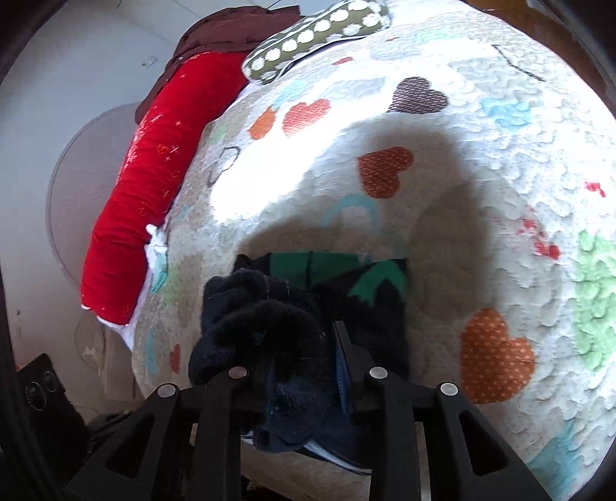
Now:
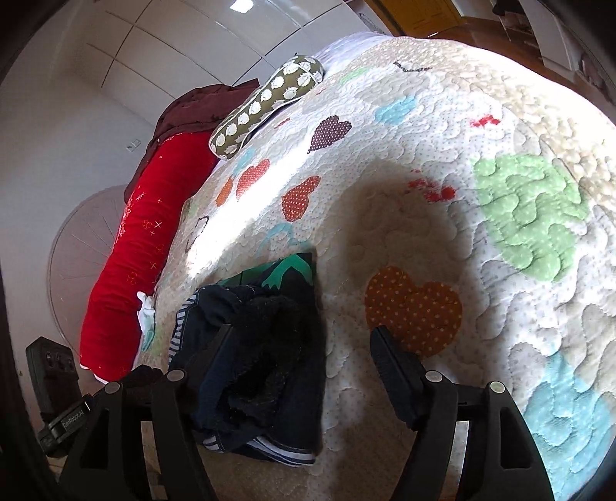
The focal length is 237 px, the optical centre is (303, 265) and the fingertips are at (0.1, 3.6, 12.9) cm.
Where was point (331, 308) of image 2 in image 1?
[426, 331]
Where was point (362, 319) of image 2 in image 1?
[456, 353]
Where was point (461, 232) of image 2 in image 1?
[554, 300]
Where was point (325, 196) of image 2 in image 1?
[422, 184]
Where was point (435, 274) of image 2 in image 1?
[525, 331]
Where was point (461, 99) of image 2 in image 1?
[578, 146]
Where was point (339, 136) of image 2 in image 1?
[432, 107]
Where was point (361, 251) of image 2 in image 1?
[468, 279]
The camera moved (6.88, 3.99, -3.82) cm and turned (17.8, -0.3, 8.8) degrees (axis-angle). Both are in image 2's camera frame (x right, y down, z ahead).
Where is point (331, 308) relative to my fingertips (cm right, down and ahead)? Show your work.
In image 1: (426, 331)
Lens distortion: too large to triangulate
Depth ≈ 15.3 cm
Right of the camera = (x - centre x) · depth / focal length = (331 - 303) · 15.3 / 237 = 1.8 cm
Down from the camera = (y - centre y) · depth / focal length = (308 - 265) · 15.3 / 237 = 2.8 cm
Offset = (right, down, depth) - fingertips = (1.8, 2.8, 15.3) - (0.1, 3.6, 12.9) = (1.7, -0.8, 2.4) cm
Would closing now pinch that exact spot? no
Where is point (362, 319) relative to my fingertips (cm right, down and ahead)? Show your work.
In image 1: (456, 353)
Lens distortion: too large to triangulate
Depth ≈ 13.3 cm
Right of the camera = (x - centre x) · depth / focal length = (362 - 303) · 13.3 / 237 = 3.3 cm
Down from the camera = (y - centre y) · depth / focal length = (319 - 265) · 13.3 / 237 = 3.0 cm
Offset = (right, down, depth) - fingertips = (3.3, 3.0, 13.3) - (0.1, 3.6, 12.9) = (3.2, -0.6, 0.4) cm
Would closing now pinch that exact spot? maybe
